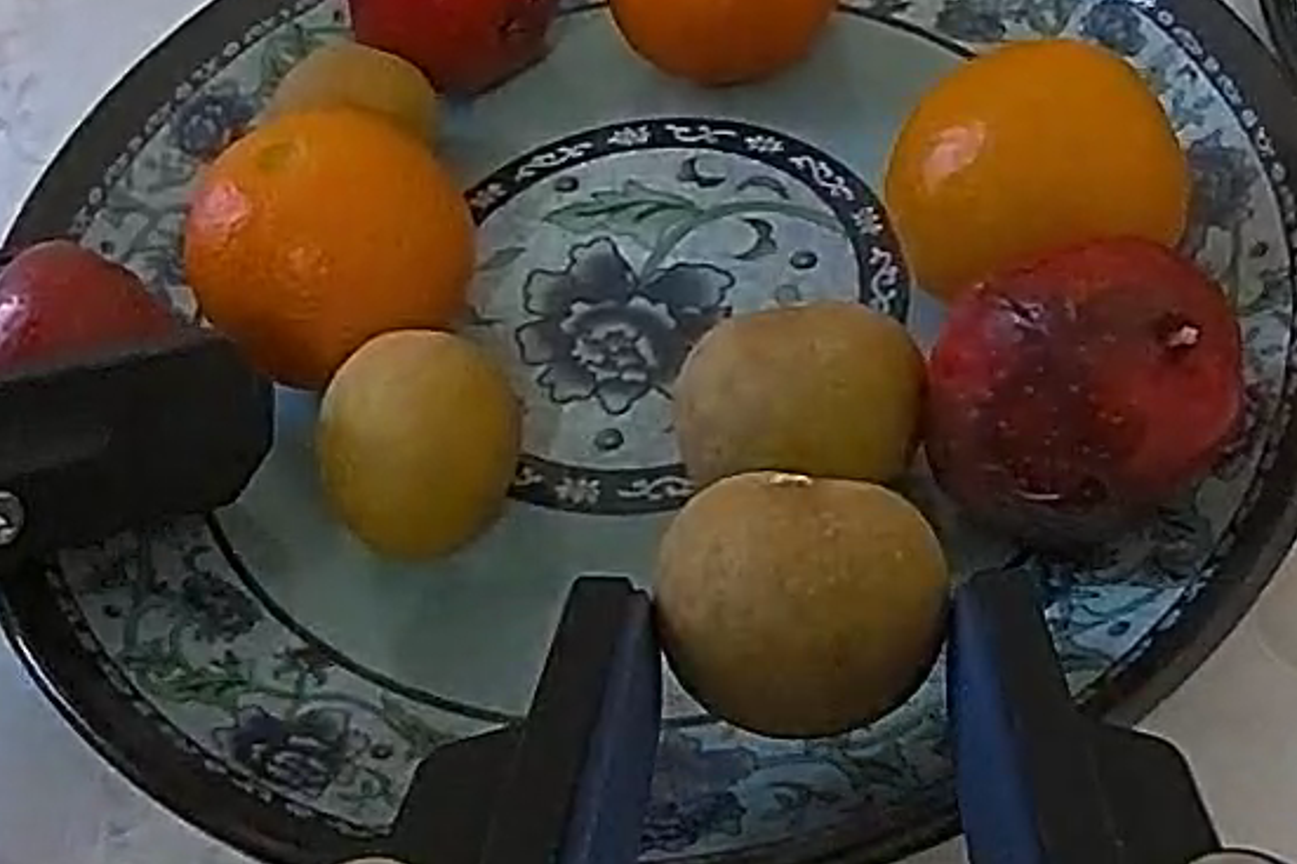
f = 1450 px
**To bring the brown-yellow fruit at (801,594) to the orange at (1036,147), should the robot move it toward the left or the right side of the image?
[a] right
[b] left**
a

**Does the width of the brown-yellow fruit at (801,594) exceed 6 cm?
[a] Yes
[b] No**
b

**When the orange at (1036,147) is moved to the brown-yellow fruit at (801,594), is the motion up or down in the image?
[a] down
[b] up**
a

